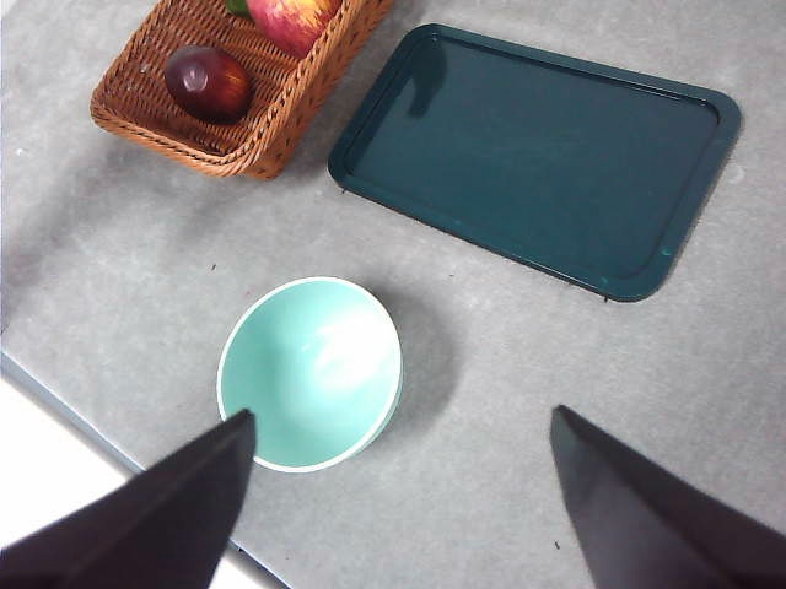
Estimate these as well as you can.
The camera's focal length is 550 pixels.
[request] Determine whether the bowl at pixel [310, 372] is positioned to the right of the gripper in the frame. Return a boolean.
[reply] False
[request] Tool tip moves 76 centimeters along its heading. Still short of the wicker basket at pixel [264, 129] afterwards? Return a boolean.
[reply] False
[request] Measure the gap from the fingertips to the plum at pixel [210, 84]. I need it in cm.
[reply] Approximately 41.5 centimeters.
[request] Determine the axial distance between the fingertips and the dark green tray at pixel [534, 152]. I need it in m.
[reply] Approximately 0.308 meters.
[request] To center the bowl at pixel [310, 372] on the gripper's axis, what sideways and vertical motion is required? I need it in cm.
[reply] 6.6 centimeters to the left and 12.2 centimeters down.
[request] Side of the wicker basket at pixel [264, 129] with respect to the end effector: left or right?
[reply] Left.
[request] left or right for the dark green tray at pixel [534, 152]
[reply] Right.
